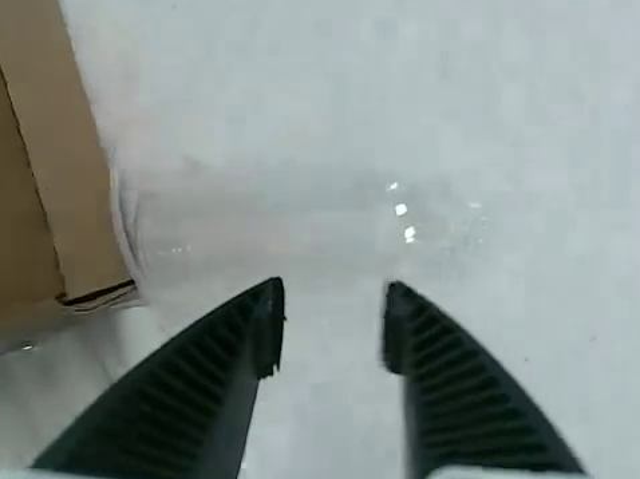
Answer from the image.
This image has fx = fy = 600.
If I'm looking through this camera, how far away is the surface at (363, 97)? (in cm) Somewhere near 21.0cm.
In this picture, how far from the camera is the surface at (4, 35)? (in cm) That's 20.9cm.
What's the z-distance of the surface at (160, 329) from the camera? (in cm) Roughly 22.6cm from the viewpoint.
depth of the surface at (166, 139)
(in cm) Close to 22.4cm.
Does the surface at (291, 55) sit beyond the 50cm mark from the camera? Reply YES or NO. NO
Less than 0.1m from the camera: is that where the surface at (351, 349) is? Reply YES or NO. NO
